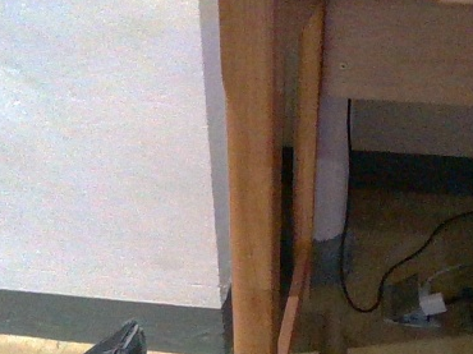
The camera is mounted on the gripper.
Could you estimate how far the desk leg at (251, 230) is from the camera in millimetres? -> 405
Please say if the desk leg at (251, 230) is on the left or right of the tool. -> left
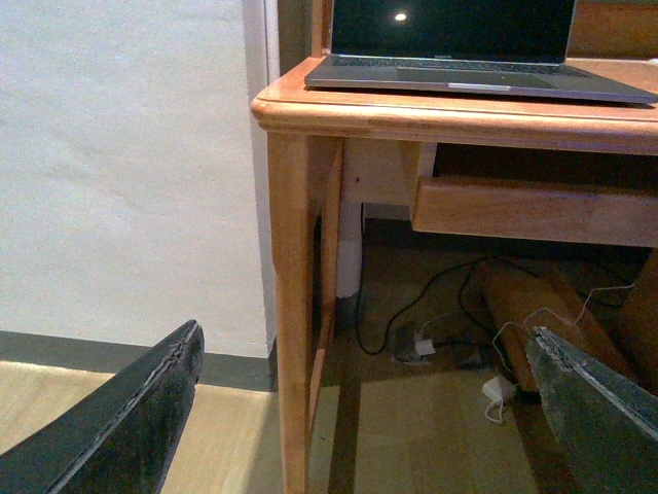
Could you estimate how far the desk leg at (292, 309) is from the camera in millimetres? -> 449
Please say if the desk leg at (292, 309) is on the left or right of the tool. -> left
